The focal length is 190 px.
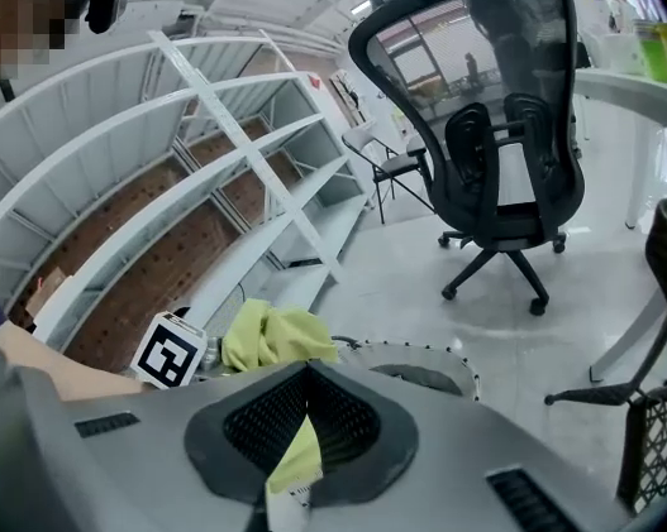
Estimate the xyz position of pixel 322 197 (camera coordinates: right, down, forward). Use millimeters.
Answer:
(-116, -754, 2039)

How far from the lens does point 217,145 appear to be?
1.252 metres

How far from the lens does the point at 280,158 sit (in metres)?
1.730

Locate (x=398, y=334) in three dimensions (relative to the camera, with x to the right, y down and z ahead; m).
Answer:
(0.292, 0.303, 0.821)

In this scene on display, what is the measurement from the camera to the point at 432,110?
14.87 inches

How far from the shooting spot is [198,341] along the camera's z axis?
0.159m

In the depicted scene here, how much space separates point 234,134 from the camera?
759 mm

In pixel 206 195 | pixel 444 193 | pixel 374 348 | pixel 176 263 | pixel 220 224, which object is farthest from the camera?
pixel 220 224

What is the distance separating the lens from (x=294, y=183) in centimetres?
186.0

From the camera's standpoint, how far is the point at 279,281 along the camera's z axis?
1.391m

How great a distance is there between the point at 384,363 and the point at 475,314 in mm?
508

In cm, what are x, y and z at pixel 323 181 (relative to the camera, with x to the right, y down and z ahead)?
(-6.3, -59.9, 128.4)

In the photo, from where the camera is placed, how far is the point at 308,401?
9.9 cm

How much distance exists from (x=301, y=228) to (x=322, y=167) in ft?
3.312

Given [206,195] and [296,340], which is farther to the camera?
[206,195]

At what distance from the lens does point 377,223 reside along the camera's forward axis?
164.0 cm

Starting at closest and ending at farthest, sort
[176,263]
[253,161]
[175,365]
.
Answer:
[175,365]
[253,161]
[176,263]

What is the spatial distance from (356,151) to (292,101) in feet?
2.904

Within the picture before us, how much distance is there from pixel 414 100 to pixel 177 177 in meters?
1.462

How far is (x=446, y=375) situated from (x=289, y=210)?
0.976m

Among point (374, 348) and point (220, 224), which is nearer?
point (374, 348)

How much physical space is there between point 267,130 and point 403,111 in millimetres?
1754

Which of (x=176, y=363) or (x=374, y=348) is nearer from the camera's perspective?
(x=176, y=363)
